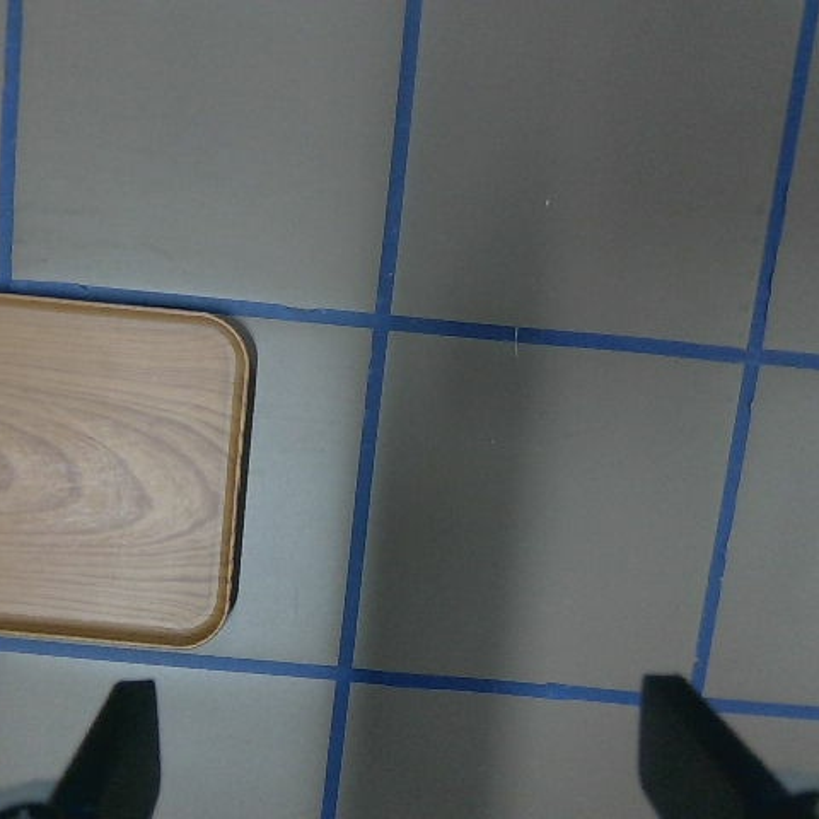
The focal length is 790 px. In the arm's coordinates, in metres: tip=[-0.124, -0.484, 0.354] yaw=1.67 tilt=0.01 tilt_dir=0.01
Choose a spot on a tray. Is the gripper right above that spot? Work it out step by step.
Tray: pixel (17, 464)
Going straight down, the gripper lands at: (352, 434)
Gap right in the picture ≈ -0.219 m
Gap up in the picture ≈ -0.018 m
Picture right, in the arm's axes = (cos(yaw), sin(yaw)) = (cos(1.67), sin(1.67)) = (-0.099, 0.995)
Picture up, in the arm's axes = (-sin(yaw), cos(yaw)) = (-0.995, -0.099)
Move = gap right × picture right + gap up × picture up = -0.219 × (-0.099, 0.995) + (-0.018) × (-0.995, -0.099) = (0.040, -0.216) m
New position = tip + move = (-0.124, -0.484) + (0.040, -0.216) = (-0.084, -0.700) m
Distance to move = √(0.040² + (-0.216)²) = 0.220 m
Lined up (within 0.02 m)? 0.220 ≥ 0.02, so no
